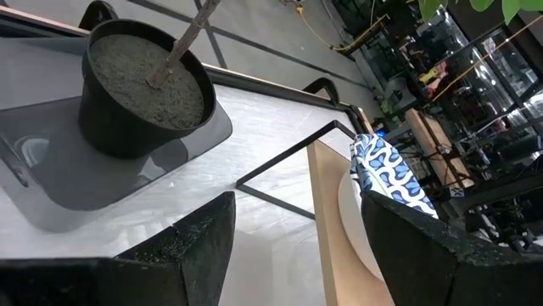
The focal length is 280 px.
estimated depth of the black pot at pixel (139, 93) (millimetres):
244
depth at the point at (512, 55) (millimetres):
3113
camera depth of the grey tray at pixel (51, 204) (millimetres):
184
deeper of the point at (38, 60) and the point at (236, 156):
point at (236, 156)
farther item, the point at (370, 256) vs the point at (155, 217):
point at (155, 217)
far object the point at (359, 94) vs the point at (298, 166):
point at (359, 94)
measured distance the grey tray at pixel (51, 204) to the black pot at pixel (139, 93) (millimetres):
111
